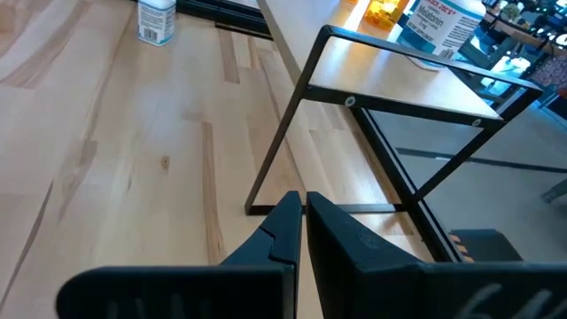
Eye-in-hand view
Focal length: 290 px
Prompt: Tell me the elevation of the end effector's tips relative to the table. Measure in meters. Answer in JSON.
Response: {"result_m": 0.143}

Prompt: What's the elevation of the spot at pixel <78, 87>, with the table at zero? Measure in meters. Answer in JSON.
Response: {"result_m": 0.000}

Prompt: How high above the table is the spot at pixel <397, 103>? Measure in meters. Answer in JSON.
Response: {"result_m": 0.143}

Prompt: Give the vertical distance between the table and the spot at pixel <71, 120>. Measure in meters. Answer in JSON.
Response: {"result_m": 0.000}

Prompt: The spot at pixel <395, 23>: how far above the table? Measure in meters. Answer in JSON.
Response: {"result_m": 0.154}

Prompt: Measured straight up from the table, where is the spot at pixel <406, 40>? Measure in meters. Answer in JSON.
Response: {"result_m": 0.155}

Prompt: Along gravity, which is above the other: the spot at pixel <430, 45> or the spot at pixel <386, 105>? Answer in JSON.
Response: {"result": "spot at pixel <430, 45>"}

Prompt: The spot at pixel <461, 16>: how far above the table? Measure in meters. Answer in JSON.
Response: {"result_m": 0.196}

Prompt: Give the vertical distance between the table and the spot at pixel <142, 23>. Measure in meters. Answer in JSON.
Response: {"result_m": 0.027}

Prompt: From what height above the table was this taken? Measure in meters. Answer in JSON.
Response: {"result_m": 0.225}

